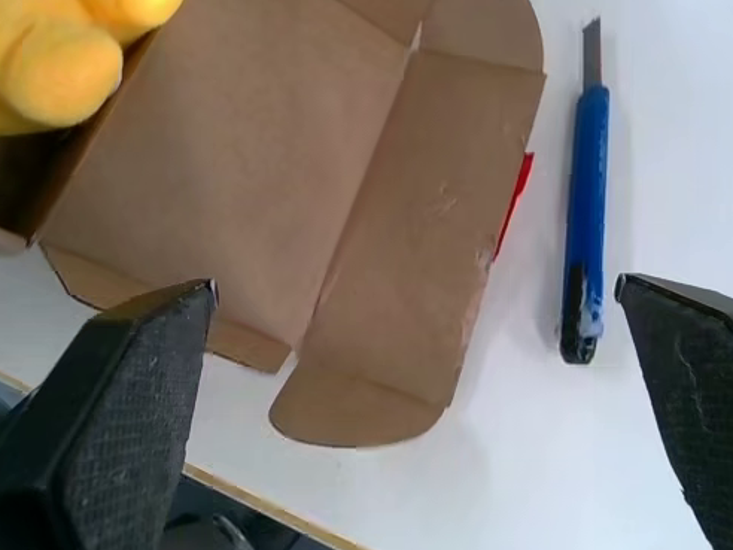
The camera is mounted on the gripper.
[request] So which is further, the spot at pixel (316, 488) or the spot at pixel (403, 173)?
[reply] The spot at pixel (403, 173).
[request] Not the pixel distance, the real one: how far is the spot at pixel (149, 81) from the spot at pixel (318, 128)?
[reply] 2.5 inches.
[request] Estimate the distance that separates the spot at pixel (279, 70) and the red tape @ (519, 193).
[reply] 4.1 inches.
